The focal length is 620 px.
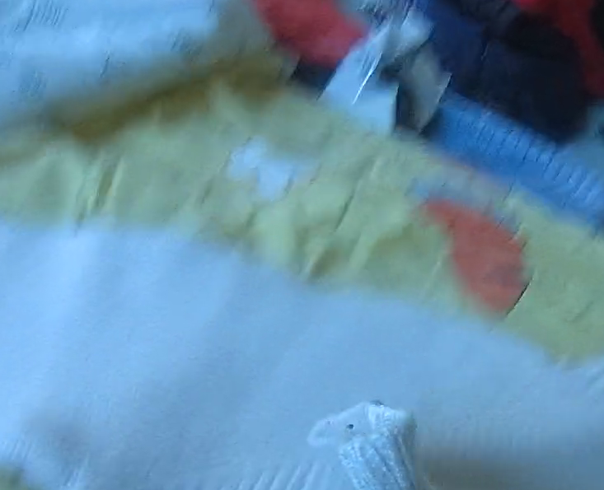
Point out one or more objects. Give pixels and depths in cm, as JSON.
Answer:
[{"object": "white knit sweater", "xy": [205, 390], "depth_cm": 23.3}]

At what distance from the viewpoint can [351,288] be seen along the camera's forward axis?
32.5 centimetres

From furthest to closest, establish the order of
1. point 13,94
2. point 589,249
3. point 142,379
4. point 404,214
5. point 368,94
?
point 368,94 > point 589,249 > point 404,214 > point 13,94 > point 142,379

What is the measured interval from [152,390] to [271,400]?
0.047m

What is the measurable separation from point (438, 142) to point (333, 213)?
39.8 centimetres

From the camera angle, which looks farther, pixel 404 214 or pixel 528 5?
pixel 528 5

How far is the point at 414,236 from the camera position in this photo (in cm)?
38.2

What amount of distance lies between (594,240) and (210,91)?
36.1cm

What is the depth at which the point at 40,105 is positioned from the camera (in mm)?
350

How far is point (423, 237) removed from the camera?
0.384 metres

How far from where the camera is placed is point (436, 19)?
139.0 cm

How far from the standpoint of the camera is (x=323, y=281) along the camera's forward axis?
32.2 centimetres

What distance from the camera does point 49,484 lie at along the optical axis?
0.172 m

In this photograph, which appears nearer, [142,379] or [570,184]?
[142,379]

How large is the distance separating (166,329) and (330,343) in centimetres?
7.7

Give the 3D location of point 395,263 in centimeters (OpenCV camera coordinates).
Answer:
(5.4, 1.1, 35.8)

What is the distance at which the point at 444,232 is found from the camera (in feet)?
1.331

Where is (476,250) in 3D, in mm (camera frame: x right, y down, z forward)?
(116, 2, 399)
